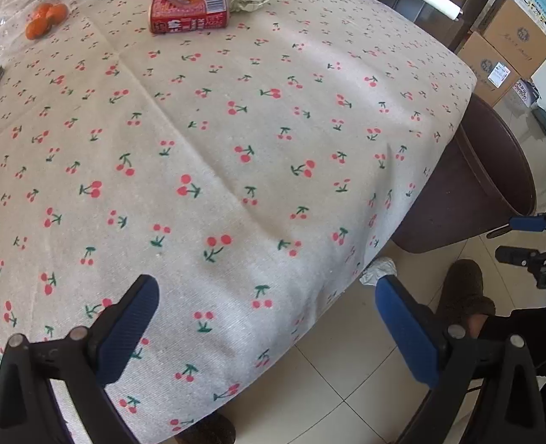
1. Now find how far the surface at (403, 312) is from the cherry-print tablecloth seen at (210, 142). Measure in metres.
Just about 0.149 m.
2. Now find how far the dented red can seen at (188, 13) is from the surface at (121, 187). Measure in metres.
Just about 0.186 m.
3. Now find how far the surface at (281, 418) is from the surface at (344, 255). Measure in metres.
Just about 0.400 m.
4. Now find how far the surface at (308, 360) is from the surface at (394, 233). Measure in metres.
Just about 0.312 m.
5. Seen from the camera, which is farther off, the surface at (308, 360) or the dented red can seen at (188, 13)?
The surface at (308, 360) is farther.
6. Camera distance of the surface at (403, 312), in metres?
Looks like 0.084 m.
